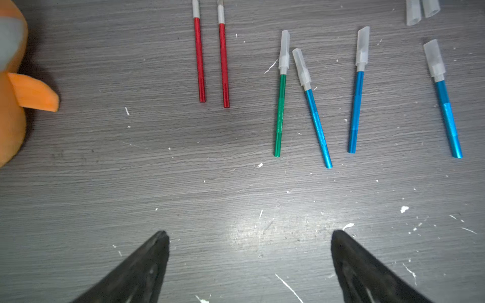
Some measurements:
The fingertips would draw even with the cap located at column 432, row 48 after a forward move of 0.172 m.
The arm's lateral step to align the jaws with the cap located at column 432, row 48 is 0.227 m right.
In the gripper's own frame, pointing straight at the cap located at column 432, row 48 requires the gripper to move up.
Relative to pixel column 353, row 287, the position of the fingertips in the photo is higher.
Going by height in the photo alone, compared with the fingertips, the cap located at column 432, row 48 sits higher.
